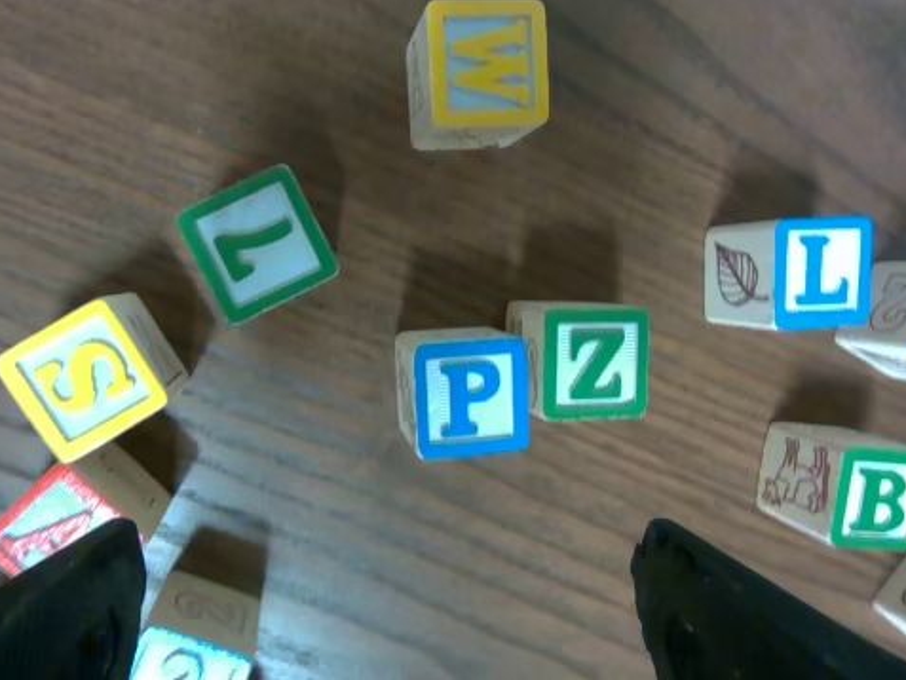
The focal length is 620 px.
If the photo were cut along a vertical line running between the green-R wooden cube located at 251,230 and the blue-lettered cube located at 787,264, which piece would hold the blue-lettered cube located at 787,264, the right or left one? right
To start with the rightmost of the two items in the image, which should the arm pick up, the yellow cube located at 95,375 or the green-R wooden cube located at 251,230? the green-R wooden cube
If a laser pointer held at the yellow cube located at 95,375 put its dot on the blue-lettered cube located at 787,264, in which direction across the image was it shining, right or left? right
